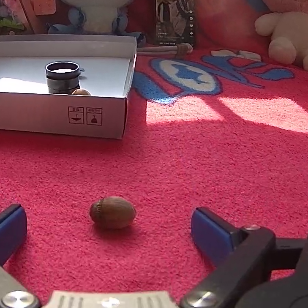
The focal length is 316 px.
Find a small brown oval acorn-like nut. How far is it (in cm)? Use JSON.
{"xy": [114, 212], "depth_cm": 15.8}
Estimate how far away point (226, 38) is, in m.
0.534
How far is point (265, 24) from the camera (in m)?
0.488
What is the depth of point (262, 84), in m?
0.363
